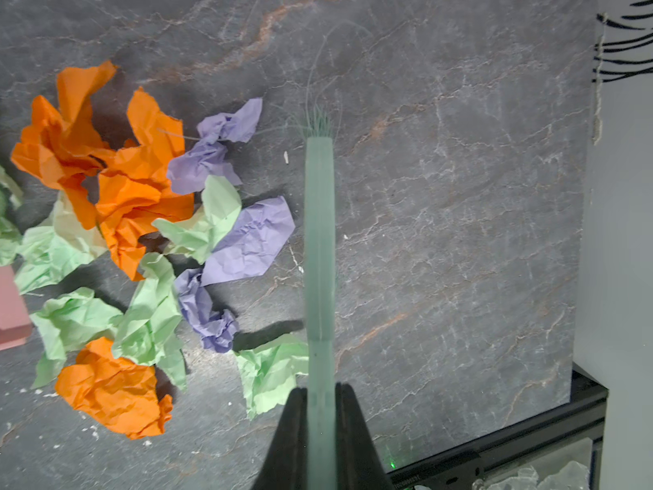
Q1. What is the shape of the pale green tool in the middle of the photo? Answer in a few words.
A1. Long, straight and narrow

Q2. Which has the larger distance to the camera, point (487, 403) or point (7, 357)?
A2. point (487, 403)

Q3. Looking at this photo, what's the depth of the paper scraps seen at (139, 237) in mm?
A3. around 199 millimetres

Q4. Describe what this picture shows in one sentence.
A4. A gripper holds a long pale green tool with bristles at its tip over a grey marbled surface, with crumpled orange, green and purple paper scattered on the left.

Q5. In this image, which is closer: point (571, 281) or point (213, 382)?
A5. point (213, 382)

Q6. depth of point (514, 260)
Give it in mm.
A6. around 306 millimetres

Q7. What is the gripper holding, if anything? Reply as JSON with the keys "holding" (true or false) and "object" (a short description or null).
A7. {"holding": true, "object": "long pale green tool with thin bristles at the tip"}

